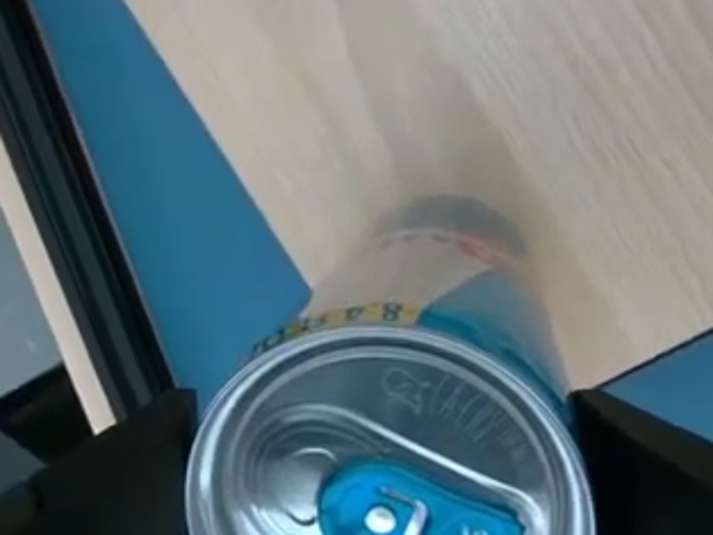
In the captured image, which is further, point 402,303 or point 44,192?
point 44,192

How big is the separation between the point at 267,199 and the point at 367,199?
0.103 ft

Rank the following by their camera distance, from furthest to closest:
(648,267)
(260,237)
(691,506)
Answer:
(260,237), (648,267), (691,506)

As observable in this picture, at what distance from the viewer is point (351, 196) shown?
22.1 centimetres

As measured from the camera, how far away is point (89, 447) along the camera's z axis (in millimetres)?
83

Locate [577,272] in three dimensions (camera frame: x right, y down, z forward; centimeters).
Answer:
(6.1, 0.1, 20.9)

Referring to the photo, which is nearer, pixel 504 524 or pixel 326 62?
pixel 504 524

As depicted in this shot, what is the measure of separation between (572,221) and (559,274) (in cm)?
1.5

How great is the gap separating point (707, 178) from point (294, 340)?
0.151 metres

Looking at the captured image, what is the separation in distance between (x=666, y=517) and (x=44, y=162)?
0.840 feet

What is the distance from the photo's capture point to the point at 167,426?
9.0cm

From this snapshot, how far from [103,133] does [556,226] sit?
0.173 meters

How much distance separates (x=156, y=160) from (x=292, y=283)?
0.230 feet

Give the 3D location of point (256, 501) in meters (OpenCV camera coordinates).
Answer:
(-0.013, 0.031, 0.095)

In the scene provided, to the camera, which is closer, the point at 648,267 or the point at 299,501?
the point at 299,501

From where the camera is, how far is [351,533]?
91 millimetres

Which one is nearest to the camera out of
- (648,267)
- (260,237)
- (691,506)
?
(691,506)

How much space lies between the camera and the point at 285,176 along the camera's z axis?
0.225 metres

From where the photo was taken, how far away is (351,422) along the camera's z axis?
90 millimetres

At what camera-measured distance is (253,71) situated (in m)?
0.222

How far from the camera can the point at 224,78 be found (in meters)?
0.225

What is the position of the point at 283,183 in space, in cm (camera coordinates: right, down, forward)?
(-2.3, -2.5, 22.5)

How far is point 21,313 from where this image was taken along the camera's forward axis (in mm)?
1258
